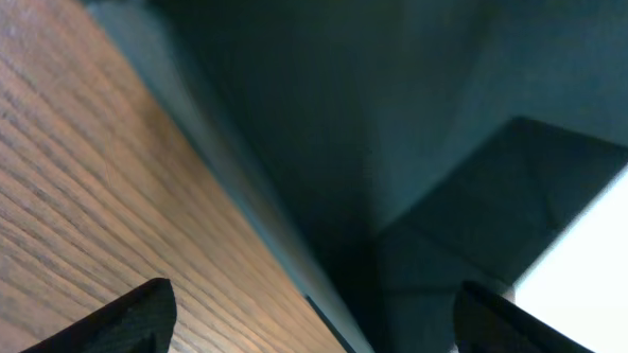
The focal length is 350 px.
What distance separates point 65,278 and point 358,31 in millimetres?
151

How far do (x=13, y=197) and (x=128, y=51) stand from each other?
0.194 feet

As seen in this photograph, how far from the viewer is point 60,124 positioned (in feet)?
0.347

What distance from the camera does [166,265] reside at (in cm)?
14.8

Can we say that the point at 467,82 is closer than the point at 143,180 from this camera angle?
No

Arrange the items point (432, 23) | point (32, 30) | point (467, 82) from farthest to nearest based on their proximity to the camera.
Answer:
point (467, 82), point (432, 23), point (32, 30)

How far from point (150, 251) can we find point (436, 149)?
164 mm

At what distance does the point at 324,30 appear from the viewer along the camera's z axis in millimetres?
138

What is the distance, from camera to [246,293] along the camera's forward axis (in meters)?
0.181

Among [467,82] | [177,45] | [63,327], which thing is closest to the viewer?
[177,45]

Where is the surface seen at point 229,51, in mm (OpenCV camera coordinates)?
(-30, -45, 123)

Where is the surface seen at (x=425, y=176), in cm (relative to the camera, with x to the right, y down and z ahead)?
(7.0, 0.0, 21.6)

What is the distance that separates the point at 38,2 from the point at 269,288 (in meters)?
0.155

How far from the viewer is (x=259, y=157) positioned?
14.9 centimetres

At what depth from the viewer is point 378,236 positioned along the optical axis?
21.1 centimetres

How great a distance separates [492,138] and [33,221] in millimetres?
248

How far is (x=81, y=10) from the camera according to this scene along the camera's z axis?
97 millimetres

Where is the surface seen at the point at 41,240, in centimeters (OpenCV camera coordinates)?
(-9.4, 2.2, 11.7)

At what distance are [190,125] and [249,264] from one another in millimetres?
79

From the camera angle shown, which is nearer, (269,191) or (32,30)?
(32,30)

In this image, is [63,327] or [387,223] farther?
[387,223]

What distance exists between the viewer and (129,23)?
10.4cm

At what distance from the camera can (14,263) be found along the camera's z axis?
0.115 metres
